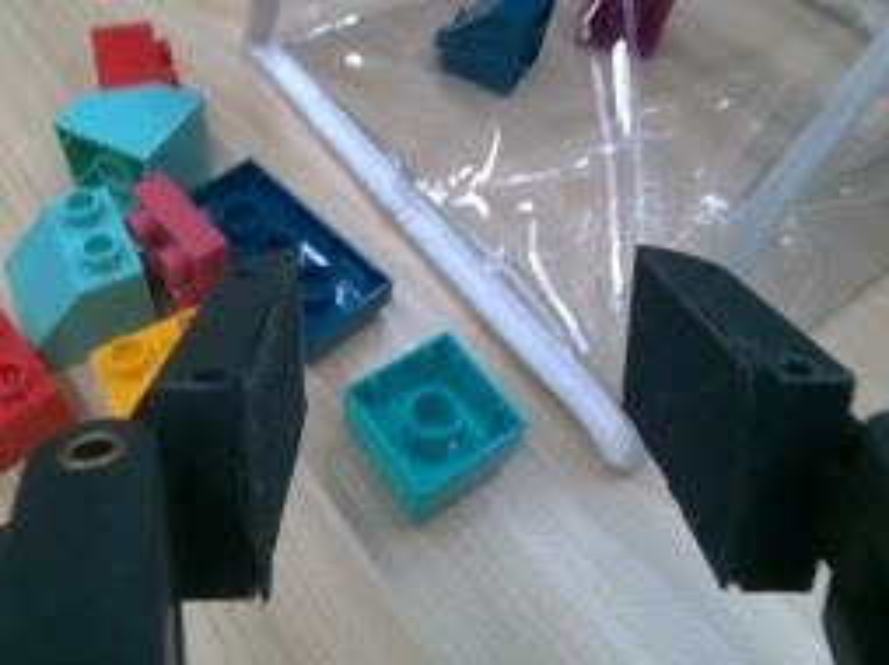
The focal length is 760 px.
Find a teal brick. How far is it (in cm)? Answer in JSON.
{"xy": [131, 131], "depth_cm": 21.4}
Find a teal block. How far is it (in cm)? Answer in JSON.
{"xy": [435, 425], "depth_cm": 18.4}
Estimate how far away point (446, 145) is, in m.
0.267
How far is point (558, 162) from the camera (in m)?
0.266
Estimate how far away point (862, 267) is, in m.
0.250
